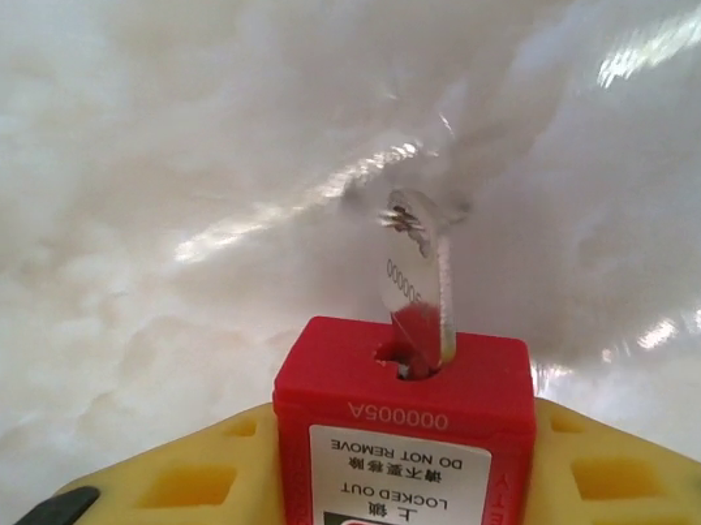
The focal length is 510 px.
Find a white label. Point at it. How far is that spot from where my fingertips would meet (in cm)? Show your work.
Where the fingertips would meet: pixel (390, 432), depth ≈ 9.3 cm
White label: pixel (385, 490), depth ≈ 8.0 cm
Ahead = object depth - fingertip depth = 8.0 - 9.3 = -1.3 cm
Right of the fingertips ≈ -0.1 cm
Down from the fingertips ≈ 0.4 cm
Total distance = √(ahead² + right² + down²) = √((-1.3)² + (-0.1)² + 0.4²) = 1.4 cm
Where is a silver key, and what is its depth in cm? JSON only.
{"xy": [417, 262], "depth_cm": 8.6}
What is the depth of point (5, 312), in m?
0.136
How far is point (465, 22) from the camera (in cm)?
9.0
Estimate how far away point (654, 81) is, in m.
0.086
